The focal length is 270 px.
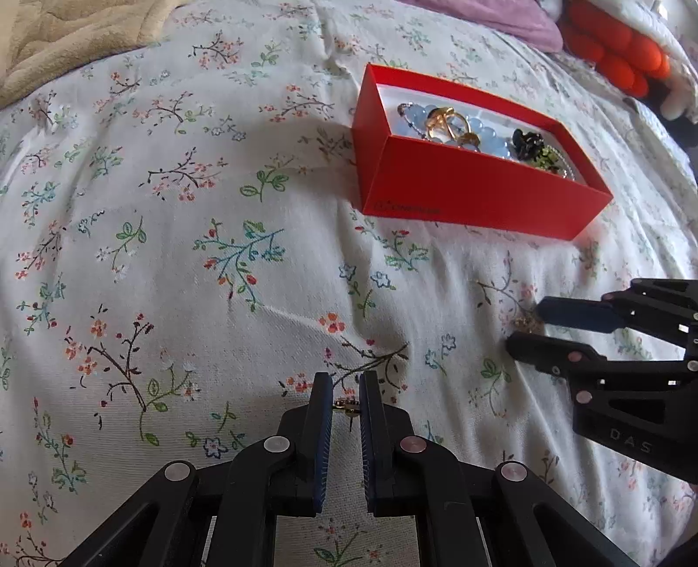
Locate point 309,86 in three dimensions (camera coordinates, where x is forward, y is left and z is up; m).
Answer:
(0.233, 0.034, 0.179)

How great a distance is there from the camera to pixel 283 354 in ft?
0.439

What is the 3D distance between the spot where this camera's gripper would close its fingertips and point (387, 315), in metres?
0.037

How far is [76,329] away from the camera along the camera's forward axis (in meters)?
0.122

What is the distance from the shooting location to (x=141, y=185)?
0.165 meters

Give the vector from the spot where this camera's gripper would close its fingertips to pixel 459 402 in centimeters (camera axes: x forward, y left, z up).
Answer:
(1.1, -5.3, -1.8)

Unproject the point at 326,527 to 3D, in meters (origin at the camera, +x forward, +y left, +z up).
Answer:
(0.102, 0.009, -0.093)

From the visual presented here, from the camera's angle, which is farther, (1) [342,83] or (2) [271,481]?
(1) [342,83]

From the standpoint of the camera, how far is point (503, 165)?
15.2cm

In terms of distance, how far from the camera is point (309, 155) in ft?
0.632

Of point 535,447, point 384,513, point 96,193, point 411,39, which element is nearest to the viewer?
point 384,513

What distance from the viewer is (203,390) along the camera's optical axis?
120 mm

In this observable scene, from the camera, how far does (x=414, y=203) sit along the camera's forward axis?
7.02 inches

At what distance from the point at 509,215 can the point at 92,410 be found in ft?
0.855

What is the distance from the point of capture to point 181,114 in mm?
198

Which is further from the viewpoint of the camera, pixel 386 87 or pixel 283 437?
pixel 386 87

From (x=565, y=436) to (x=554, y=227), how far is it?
147mm

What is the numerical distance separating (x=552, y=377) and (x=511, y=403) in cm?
3.6

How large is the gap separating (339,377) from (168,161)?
0.175 metres

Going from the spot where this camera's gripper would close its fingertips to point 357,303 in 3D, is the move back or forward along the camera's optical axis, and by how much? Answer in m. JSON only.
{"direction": "forward", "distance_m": 0.021}

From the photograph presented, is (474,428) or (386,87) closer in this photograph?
(474,428)

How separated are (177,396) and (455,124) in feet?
0.707

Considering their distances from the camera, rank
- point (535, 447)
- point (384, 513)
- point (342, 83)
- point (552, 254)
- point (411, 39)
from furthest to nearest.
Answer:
point (411, 39) > point (342, 83) > point (552, 254) > point (535, 447) > point (384, 513)

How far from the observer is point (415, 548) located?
10.0 centimetres

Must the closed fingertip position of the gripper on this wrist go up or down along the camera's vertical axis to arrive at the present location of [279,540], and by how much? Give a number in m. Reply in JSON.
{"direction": "down", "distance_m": 0.063}

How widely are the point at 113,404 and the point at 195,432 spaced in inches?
1.69

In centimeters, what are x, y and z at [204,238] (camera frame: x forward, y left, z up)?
(15.3, 7.5, 2.9)
